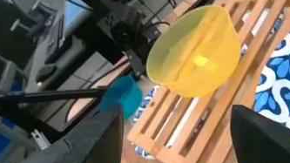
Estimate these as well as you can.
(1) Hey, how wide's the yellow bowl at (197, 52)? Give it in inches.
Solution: Probably around 4.0 inches.
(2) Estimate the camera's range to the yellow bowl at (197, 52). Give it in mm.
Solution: It's about 367 millimeters away.
